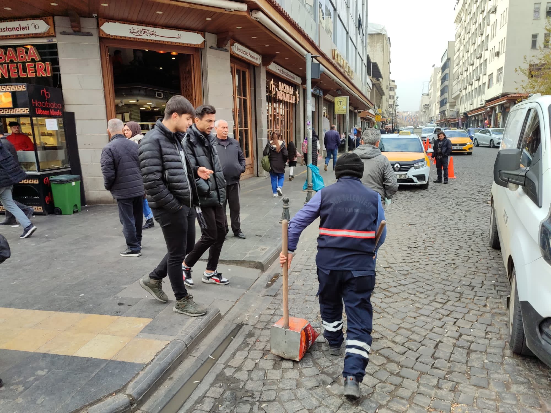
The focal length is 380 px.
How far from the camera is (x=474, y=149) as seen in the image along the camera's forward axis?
3222cm

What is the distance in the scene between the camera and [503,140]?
554cm

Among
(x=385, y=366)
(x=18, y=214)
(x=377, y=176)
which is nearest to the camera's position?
(x=385, y=366)

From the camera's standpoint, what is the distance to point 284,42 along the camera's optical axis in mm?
11555

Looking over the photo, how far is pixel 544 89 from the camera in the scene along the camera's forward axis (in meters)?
19.6

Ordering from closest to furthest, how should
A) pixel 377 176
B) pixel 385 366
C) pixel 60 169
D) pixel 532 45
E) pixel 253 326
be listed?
pixel 385 366, pixel 253 326, pixel 377 176, pixel 60 169, pixel 532 45

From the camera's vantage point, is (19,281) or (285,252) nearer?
(285,252)

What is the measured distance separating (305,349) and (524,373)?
171cm

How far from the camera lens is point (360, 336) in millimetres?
2752

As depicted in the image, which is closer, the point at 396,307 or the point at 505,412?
the point at 505,412

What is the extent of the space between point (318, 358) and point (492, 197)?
4.33 m

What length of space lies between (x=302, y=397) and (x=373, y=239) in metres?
1.25

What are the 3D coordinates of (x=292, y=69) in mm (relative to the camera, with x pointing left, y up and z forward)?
(-779, 6204, 17281)

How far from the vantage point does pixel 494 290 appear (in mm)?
4531

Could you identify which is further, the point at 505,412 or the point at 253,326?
the point at 253,326

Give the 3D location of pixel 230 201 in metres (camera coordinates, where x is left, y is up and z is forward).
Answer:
(0.76, 0.08, 6.39)

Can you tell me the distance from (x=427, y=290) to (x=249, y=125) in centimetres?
1043

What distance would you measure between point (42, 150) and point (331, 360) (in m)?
7.93

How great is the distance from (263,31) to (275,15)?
565 millimetres

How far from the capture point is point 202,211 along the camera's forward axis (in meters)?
4.29

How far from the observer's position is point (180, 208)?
3.58m

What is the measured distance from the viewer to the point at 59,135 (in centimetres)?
870

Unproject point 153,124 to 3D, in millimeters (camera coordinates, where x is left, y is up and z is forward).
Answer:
(4523, 3017, 14102)
